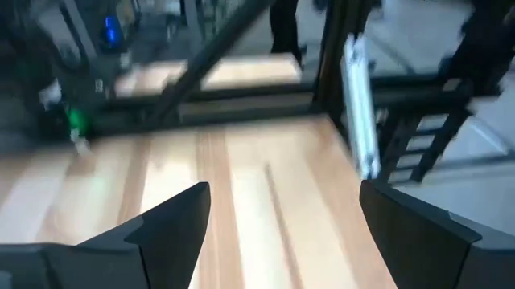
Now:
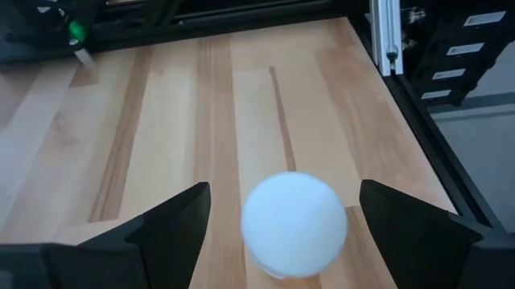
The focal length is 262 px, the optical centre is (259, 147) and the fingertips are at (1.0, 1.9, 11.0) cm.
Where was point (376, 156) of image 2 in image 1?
[366, 259]
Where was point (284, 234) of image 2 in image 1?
out of view
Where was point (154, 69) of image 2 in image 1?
[154, 161]
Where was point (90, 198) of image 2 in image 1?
out of view
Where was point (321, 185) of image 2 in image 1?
out of view
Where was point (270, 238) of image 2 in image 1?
out of view
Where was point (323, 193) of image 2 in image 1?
out of view
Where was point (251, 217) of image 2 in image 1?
out of view
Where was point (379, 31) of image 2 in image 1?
[356, 138]
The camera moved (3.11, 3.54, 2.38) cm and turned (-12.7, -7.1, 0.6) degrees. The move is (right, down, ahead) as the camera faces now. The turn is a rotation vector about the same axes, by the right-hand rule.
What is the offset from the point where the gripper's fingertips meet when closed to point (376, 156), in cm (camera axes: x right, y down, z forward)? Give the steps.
Same point in image 1: (366, 259)
Lens distortion: small
Without the rotation = (366, 259) rotated by (12.7, 7.1, -0.6) degrees = (398, 198)
Parallax in y = 198 - 156 = 42 px
Pixels from centre = 198 - 147 = 51 px
Depth = (focal length * move down - pixels from centre * move ahead) / parallax = (262 * 3.54 - 51 * 2.38) / 42 = (927.48 - 121.38) / 42 = 806.1 / 42 = 19.2 cm
Right of the camera = (x - centre x) * depth / focal length = (376 - 259) * 19.2 / 262 = 8.6 cm
Down from the camera = (y - centre y) * depth / focal length = (156 - 147) * 19.2 / 262 = 0.7 cm
From the fingertips = (right, down, depth) - fingertips = (8.6, 0.7, 19.2) - (1.0, 1.9, 11.0) = (7.6, -1.2, 8.2) cm
Would closing now pinch that exact spot? no
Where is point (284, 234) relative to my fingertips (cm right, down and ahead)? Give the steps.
Same point in image 1: out of view, so can't triangulate
Estimated depth ~ 10.3 cm
Right of the camera = (x - centre x) * depth / focal length = (284 - 259) * 10.3 / 262 = 1.0 cm
Down from the camera = (y - centre y) * depth / focal length = (234 - 147) * 10.3 / 262 = 3.4 cm
From the fingertips = (right, down, depth) - fingertips = (1.0, 3.4, 10.3) - (1.0, 1.9, 11.0) = (0.0, 1.5, -0.7) cm
Would closing now pinch that exact spot? maybe
